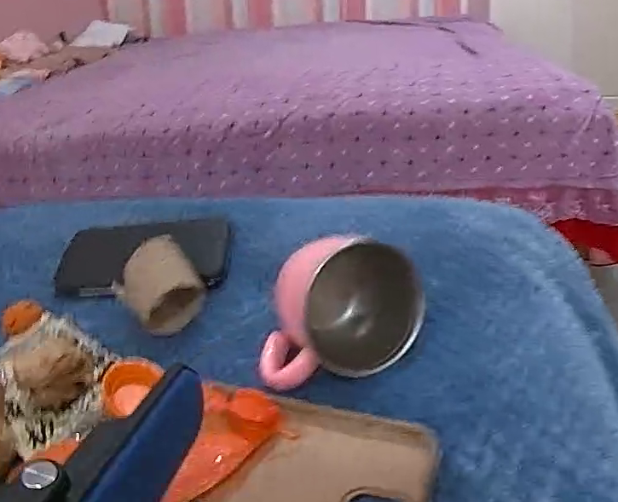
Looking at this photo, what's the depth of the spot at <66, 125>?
109.7 cm
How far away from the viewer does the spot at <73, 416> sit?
27.1 cm
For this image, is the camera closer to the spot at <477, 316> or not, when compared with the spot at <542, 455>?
No
